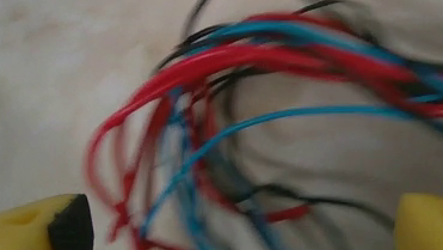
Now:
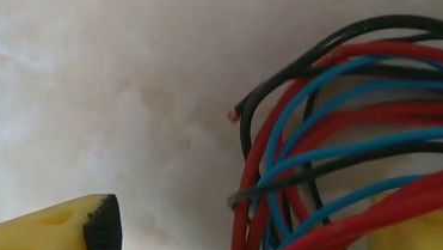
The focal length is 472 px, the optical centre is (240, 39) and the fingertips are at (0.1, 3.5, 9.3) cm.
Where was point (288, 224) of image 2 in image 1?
[194, 145]
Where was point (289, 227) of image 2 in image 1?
[194, 148]
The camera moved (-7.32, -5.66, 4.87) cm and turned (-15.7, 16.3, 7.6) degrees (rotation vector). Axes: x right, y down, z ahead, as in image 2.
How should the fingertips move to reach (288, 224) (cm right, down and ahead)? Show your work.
In image 1: (194, 145)
Lens distortion: small
With the camera's turn undone = (194, 145) rotated by (15.7, -16.3, -7.6) degrees = (60, 31)
Parallax in x = 60 - 288 = -228 px
Pixels from centre = 60 - 240 = -180 px
Depth = (focal length × move right - pixels from centre × move ahead) / parallax = (472 × (-7.32) - (-180) × 4.87) / (-228) = (-3455.04 - (-876.6)) / (-228) = -2578.44 / (-228) = 11.3 cm
Right of the camera = (x - centre x) × depth / focal length = (288 - 240) × 11.3 / 472 = 1.1 cm
Down from the camera = (y - centre y) × depth / focal length = (224 - 39) × 11.3 / 472 = 4.4 cm
Offset = (right, down, depth) - fingertips = (1.1, 4.4, 11.3) - (0.1, 3.5, 9.3) = (1.0, 0.9, 2.0) cm
Between the fingers? maybe
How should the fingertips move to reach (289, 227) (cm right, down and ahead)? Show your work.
In image 1: (194, 148)
Lens distortion: small
With the camera's turn undone = (194, 148) rotated by (15.7, -16.3, -7.6) degrees = (61, 34)
Parallax in x = 61 - 289 = -228 px
Pixels from centre = 61 - 240 = -179 px
Depth = (focal length × move right - pixels from centre × move ahead) / parallax = (472 × (-7.32) - (-179) × 4.87) / (-228) = (-3455.04 - (-871.73)) / (-228) = -2583.31 / (-228) = 11.3 cm
Right of the camera = (x - centre x) × depth / focal length = (289 - 240) × 11.3 / 472 = 1.2 cm
Down from the camera = (y - centre y) × depth / focal length = (227 - 39) × 11.3 / 472 = 4.5 cm
Offset = (right, down, depth) - fingertips = (1.2, 4.5, 11.3) - (0.1, 3.5, 9.3) = (1.1, 1.0, 2.0) cm
Between the fingers? no
